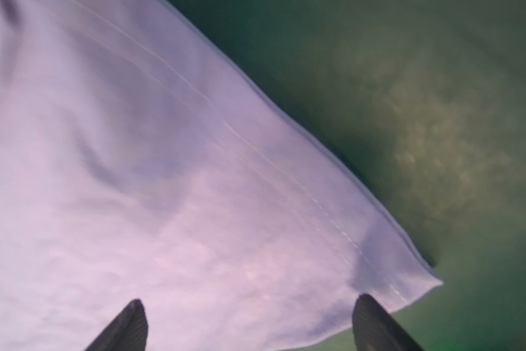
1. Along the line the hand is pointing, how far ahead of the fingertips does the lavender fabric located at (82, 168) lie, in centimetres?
3.8 cm
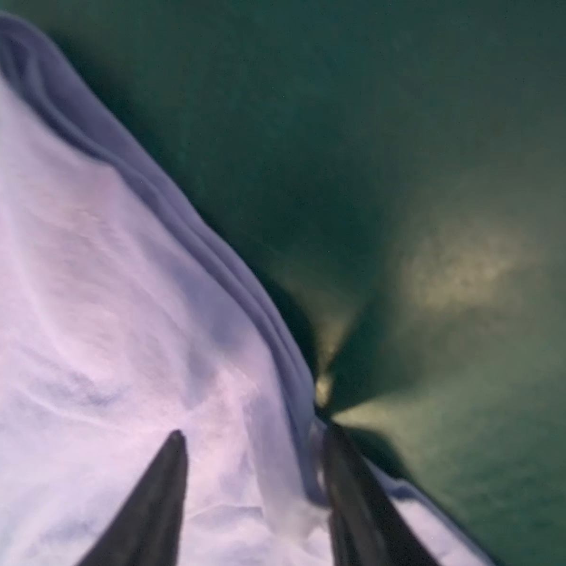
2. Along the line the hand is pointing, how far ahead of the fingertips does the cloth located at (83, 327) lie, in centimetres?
2.5 cm
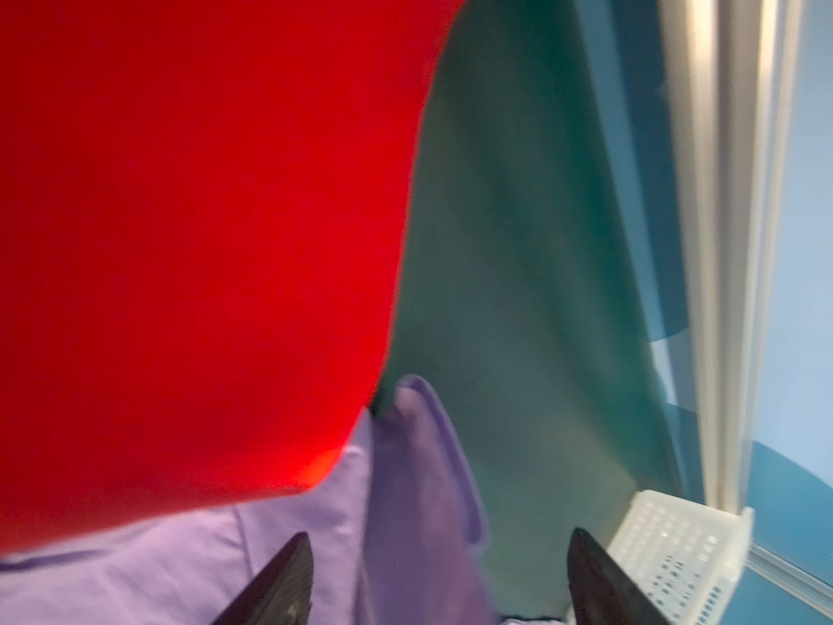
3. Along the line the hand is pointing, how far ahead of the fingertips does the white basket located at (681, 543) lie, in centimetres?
17.9 cm
